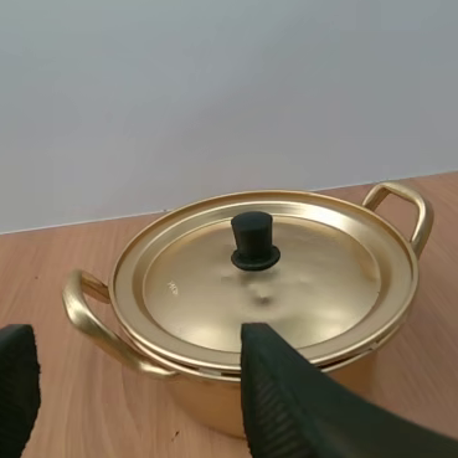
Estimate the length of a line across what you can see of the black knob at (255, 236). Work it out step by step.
Physical span ≈ 3.1 cm
Opposite edges: (255, 211), (255, 269)
Span in pixels = 269 − 211 = 58 px
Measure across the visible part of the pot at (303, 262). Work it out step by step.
Physical span ≈ 16.6 cm
Opposite edges: (109, 353), (418, 256)
Span in pixels = √((418 − 109)² + (353 − 256)²) = 324 px
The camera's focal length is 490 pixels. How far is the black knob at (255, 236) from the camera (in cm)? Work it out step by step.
Distance = focal length × physical span / span in pixels = 490 × 3.1 / 58 = 26.2 cm
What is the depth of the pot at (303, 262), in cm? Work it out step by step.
Distance = focal length × physical span / span in pixels = 490 × 16.6 / 324 = 25.1 cm
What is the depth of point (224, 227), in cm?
31.7
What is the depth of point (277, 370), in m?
0.086
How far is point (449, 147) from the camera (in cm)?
48.2
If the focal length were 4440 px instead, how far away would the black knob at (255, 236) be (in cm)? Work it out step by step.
Distance = focal length × physical span / span in pixels = 4440 × 3.1 / 58 = 237.3 cm
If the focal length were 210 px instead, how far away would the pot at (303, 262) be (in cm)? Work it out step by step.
Distance = focal length × physical span / span in pixels = 210 × 16.6 / 324 = 10.8 cm
